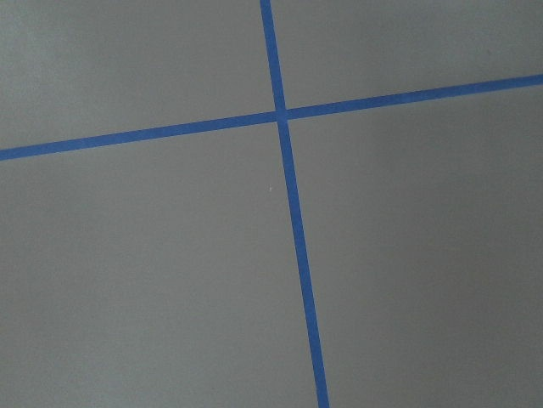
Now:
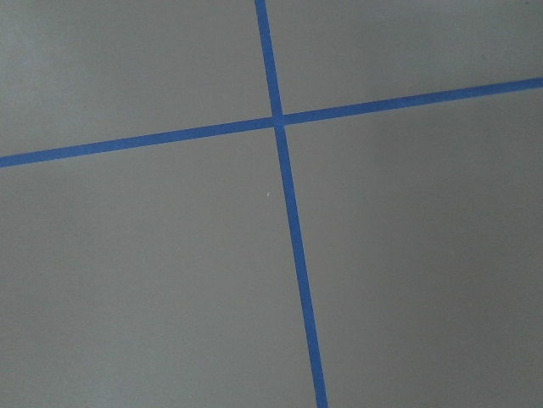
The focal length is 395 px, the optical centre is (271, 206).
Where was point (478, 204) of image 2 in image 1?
[482, 201]
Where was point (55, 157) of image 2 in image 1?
[57, 150]
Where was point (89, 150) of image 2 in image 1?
[91, 144]
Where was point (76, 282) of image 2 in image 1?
[78, 276]
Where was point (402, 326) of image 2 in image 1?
[404, 323]
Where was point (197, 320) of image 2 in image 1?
[198, 314]
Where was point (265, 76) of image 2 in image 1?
[268, 69]
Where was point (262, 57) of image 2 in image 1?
[266, 51]
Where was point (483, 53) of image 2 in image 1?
[488, 49]
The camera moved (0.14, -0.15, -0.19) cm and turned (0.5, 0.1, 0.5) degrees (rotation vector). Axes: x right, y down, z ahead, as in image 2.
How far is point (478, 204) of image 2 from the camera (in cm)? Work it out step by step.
Same point in image 1: (482, 201)
Lens distortion: small
Without the rotation = (482, 201) rotated by (-0.5, -0.1, -0.5) degrees = (481, 203)
Shift in x = 481 − 478 = 3 px, too small to triangulate
Depth ≈ 37.2 cm
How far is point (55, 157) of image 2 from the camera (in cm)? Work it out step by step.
Same point in image 1: (57, 150)
Lens distortion: small
Without the rotation = (57, 150) rotated by (-0.5, -0.1, -0.5) degrees = (56, 155)
Shift in y = 155 − 157 = -2 px, too small to triangulate
Depth ≈ 37.0 cm
